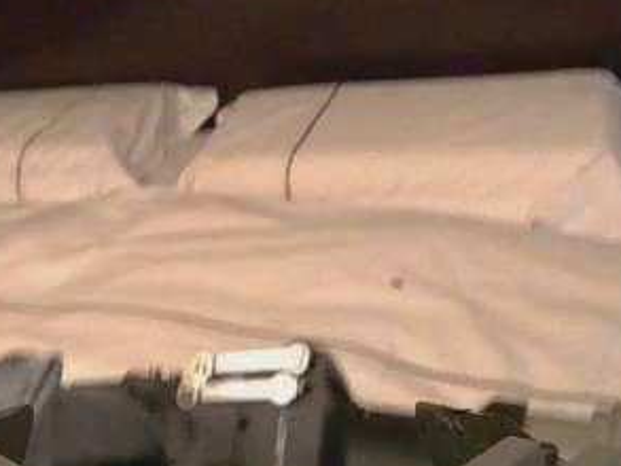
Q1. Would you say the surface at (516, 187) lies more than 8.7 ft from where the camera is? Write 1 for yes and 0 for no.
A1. 0

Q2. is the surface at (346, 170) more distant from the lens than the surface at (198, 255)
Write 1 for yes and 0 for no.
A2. 1

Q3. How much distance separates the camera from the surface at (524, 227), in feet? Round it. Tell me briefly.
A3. That's 3 ft.

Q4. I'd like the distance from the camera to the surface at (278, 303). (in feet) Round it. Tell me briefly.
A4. 3 ft from the camera.

